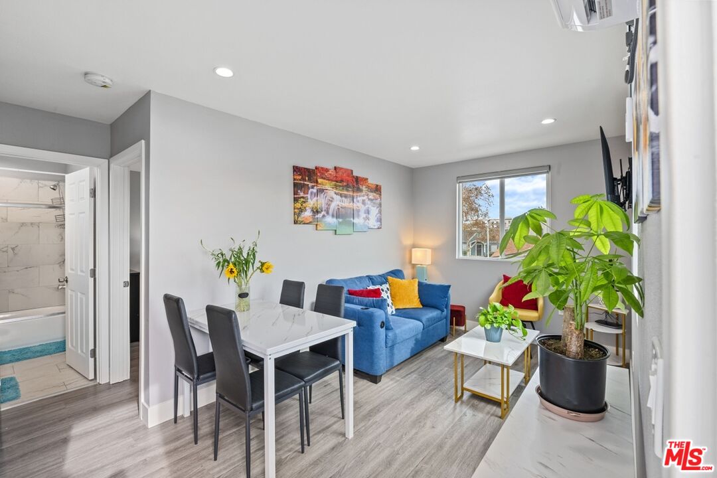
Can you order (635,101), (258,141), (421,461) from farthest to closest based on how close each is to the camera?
(258,141) > (421,461) > (635,101)

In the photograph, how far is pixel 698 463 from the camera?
1.04 ft

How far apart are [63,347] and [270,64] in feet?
14.6

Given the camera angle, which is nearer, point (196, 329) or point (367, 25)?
point (367, 25)

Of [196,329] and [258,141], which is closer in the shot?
[196,329]

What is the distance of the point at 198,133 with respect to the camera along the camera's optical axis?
2.83m

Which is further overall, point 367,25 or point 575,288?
point 367,25

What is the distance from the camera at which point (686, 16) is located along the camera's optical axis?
297 millimetres

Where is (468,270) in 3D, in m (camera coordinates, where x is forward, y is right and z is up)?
(5.00, 1.64, -0.47)

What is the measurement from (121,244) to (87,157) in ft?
2.81

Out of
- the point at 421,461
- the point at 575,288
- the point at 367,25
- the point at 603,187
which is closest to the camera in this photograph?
the point at 575,288

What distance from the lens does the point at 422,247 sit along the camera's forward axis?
219 inches

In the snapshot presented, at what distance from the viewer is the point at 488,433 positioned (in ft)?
7.99

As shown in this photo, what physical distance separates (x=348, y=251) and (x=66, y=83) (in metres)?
3.05

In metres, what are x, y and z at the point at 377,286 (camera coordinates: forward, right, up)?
(4.35, 0.25, -0.62)

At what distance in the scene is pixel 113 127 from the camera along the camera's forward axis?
126 inches

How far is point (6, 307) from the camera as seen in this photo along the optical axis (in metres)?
4.60

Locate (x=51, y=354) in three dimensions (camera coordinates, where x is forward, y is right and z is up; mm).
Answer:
(4000, -3671, -1377)

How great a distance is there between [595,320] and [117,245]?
5147 mm

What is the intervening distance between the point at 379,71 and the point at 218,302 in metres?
2.32

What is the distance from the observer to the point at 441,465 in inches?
83.3

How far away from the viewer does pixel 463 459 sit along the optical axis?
2.17 m

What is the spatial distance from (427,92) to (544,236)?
1924mm
